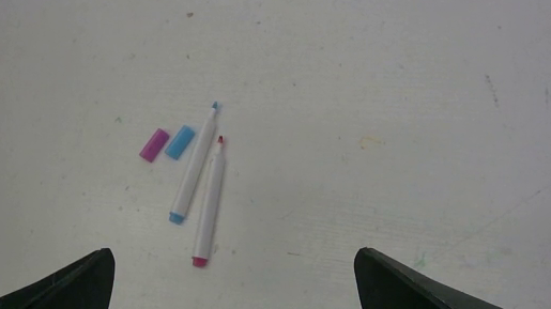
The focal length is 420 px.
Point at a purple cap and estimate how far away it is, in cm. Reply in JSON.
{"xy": [152, 145], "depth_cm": 37.2}
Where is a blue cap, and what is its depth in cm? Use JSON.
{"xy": [178, 140], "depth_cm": 36.9}
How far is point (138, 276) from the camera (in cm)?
35.3
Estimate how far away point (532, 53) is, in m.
0.328
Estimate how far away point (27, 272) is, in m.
0.378
